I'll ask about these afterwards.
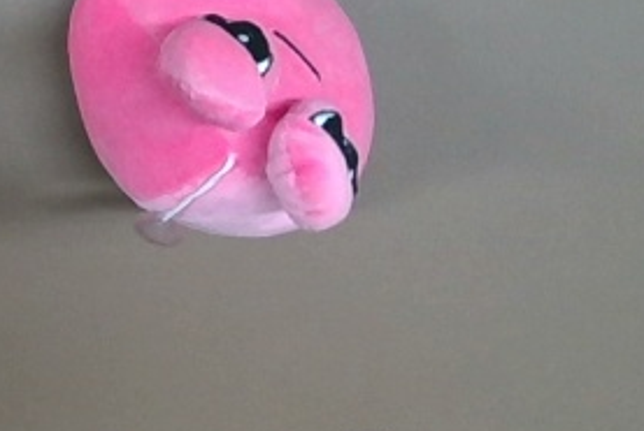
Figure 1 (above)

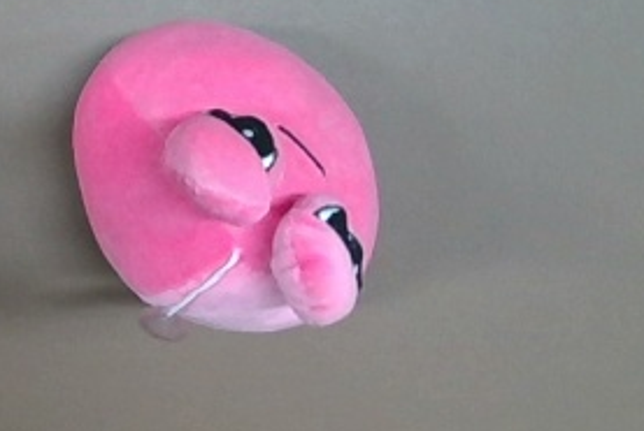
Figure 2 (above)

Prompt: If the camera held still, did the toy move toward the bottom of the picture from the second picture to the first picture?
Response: no

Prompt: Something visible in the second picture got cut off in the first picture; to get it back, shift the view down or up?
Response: up

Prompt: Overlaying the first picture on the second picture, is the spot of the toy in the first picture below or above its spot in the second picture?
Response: above

